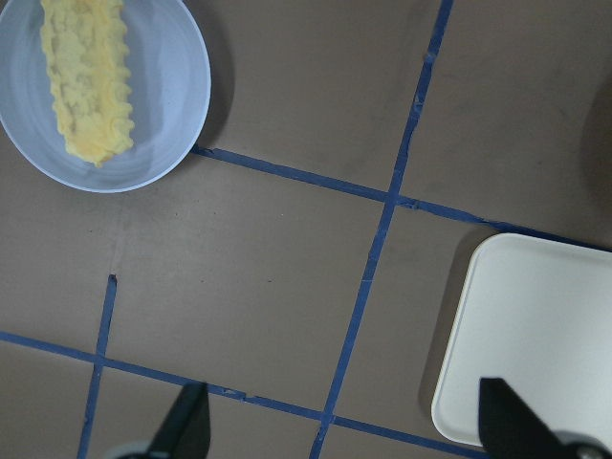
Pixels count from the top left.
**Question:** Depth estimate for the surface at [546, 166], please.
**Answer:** 413 millimeters.

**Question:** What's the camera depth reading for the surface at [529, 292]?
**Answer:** 432 millimeters.

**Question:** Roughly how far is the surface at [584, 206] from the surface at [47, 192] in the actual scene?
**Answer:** 517 millimeters.

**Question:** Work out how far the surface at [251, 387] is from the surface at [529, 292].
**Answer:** 294 millimeters.

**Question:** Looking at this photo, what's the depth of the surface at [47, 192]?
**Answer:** 435 millimeters.

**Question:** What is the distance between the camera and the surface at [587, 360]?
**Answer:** 442 millimeters.

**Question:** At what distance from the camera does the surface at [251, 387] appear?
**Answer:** 462 millimeters.

